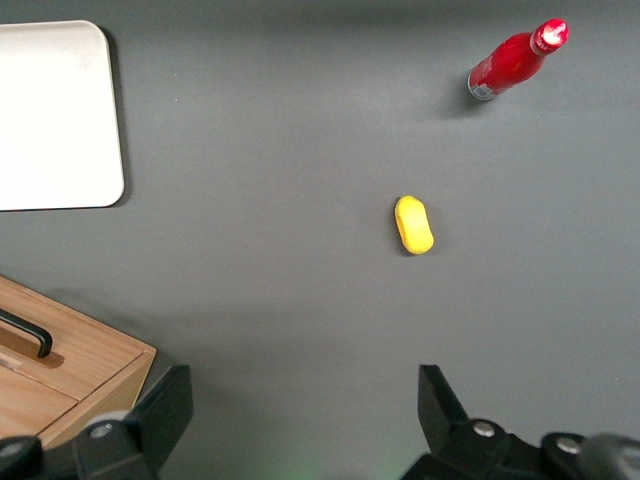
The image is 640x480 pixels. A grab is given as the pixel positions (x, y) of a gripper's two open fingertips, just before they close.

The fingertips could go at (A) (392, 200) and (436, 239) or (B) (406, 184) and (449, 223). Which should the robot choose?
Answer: A

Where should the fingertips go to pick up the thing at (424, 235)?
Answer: [[390, 230], [431, 217]]

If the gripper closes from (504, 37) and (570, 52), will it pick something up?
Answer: Yes

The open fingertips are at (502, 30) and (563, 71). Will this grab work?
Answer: Yes

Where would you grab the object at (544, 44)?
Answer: [[518, 28], [544, 72]]

